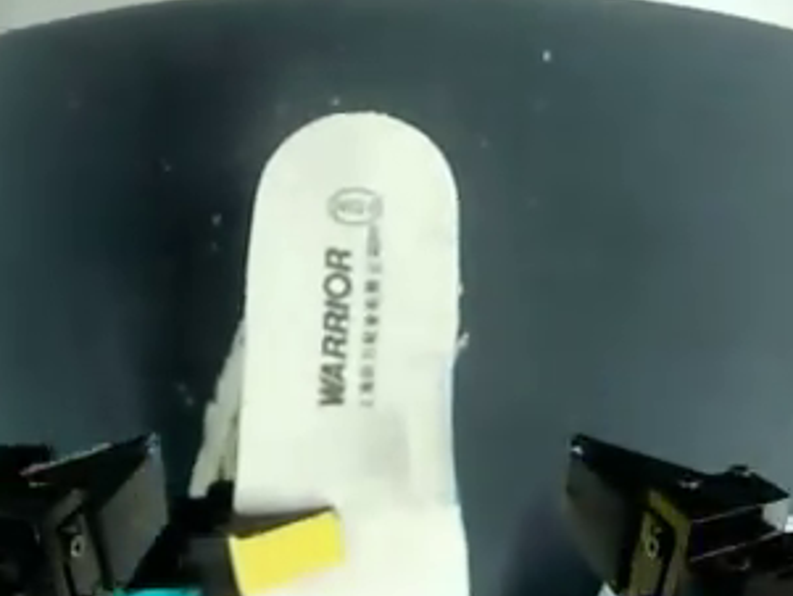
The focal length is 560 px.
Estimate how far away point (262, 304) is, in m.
0.17
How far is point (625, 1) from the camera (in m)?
0.28
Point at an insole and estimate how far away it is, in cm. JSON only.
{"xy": [354, 286], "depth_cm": 17.5}
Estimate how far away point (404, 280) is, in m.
0.17
